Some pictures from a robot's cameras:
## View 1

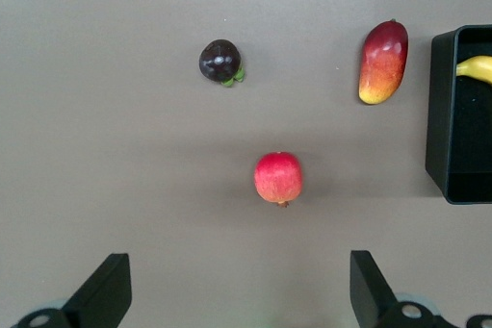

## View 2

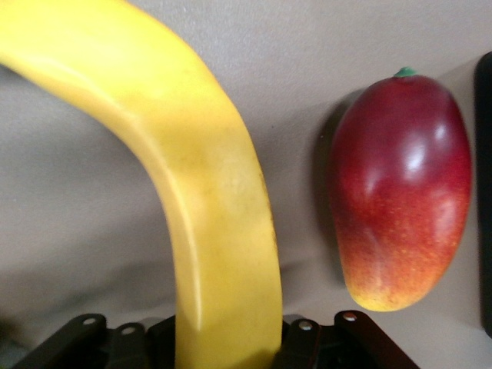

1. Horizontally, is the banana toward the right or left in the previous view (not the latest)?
right
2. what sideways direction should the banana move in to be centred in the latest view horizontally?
right
